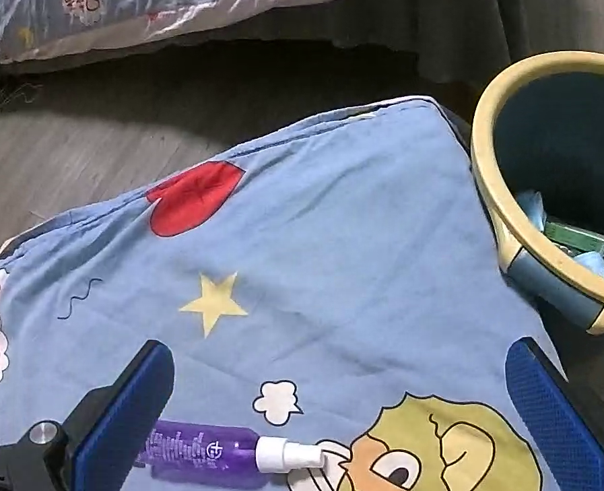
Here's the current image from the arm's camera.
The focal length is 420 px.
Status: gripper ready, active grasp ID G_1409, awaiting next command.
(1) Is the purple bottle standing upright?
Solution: No, the purple bottle is lying on its side.
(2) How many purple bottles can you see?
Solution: One bottle.
(3) Measure the blue cartoon-print quilt at pixel 345,263 to the green box at pixel 584,241, straight line. (Unit: cm)
Solution: 30 centimetres
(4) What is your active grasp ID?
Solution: My active grasp ID is G_1409.
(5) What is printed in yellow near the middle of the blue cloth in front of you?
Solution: There is a yellow five-pointed star printed there.
